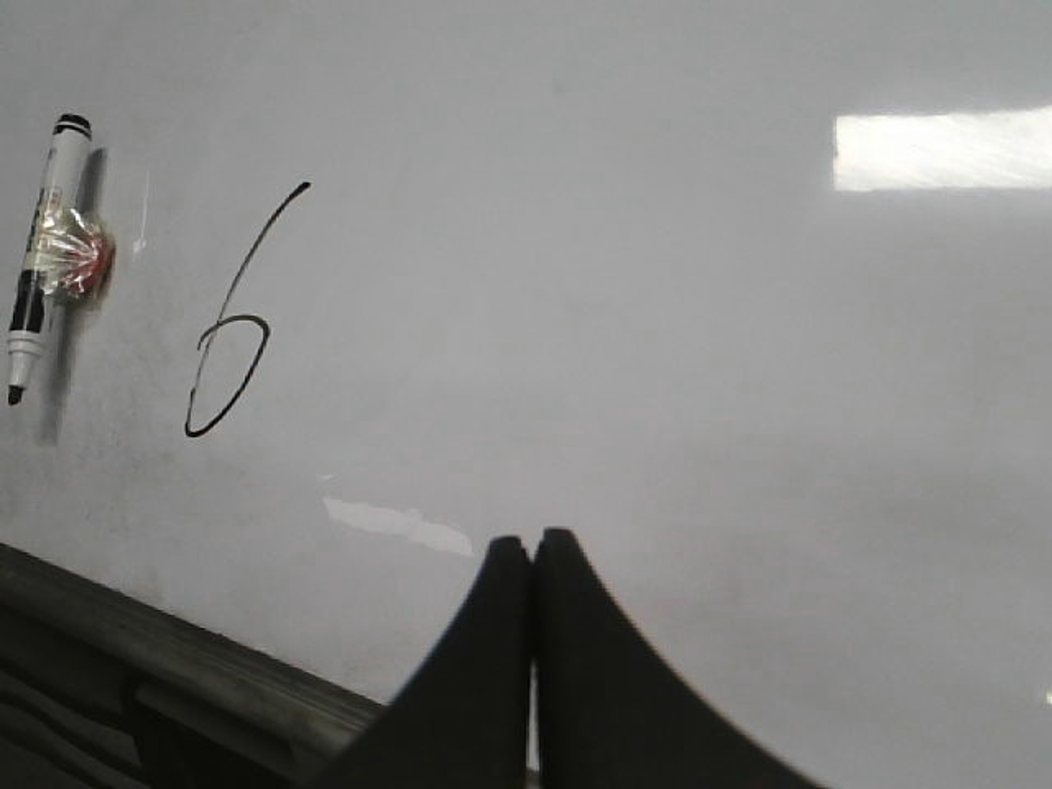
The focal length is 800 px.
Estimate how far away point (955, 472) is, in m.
0.19
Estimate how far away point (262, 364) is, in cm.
31.4
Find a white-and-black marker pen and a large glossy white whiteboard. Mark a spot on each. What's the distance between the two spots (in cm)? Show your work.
White-and-black marker pen: pixel (71, 140), depth ≈ 38.0 cm
Large glossy white whiteboard: pixel (576, 288), depth ≈ 25.5 cm
Difference across the image ≈ 24.4 cm
Depth difference = 38.0 − 25.5 = 12.5 cm
Distance = √(difference across the image² + depth difference²) = √(24.4² + 12.5²) = 27.4 cm
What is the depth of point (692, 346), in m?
0.23
